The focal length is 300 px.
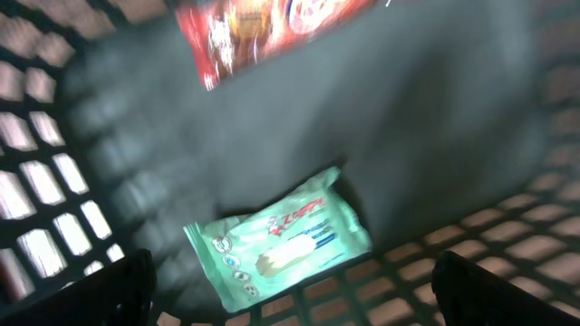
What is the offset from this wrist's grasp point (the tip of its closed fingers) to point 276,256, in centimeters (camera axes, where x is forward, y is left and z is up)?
(12.8, 1.0, -3.7)

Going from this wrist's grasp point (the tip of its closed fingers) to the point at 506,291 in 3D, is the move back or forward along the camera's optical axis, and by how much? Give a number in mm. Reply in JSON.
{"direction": "back", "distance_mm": 29}

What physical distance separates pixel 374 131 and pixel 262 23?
11.9 centimetres

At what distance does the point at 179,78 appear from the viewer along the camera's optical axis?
0.706 feet

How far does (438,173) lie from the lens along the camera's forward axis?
0.822 ft

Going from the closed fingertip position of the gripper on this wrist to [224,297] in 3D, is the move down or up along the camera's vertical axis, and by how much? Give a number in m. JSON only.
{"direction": "down", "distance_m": 0.070}

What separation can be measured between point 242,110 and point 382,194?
13.4 centimetres

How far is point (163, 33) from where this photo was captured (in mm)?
207

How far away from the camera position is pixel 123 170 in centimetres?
22.1

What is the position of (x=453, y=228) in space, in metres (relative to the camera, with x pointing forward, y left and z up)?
(0.245, -0.135, -0.055)

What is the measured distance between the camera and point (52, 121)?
0.194m

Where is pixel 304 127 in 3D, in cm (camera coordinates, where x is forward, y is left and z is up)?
(23.3, -1.0, 2.9)

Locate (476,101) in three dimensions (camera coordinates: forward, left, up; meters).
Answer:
(0.248, -0.156, 0.052)

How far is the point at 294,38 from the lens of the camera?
215 millimetres

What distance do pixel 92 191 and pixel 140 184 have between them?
0.031 meters

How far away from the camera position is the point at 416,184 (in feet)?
0.817

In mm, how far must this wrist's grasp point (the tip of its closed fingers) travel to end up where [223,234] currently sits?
137

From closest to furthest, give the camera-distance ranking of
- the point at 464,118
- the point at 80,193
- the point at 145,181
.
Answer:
1. the point at 80,193
2. the point at 145,181
3. the point at 464,118

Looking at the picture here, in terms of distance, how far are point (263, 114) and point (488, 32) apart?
195 mm

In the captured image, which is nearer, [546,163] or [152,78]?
[152,78]

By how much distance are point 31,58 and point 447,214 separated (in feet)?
1.039

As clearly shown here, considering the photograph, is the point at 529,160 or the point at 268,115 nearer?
the point at 268,115

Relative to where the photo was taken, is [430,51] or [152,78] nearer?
[152,78]

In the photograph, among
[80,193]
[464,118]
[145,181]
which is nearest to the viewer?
[80,193]

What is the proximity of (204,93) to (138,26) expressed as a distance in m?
0.062

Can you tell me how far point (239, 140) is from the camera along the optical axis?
22.9cm

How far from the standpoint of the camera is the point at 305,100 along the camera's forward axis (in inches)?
9.04
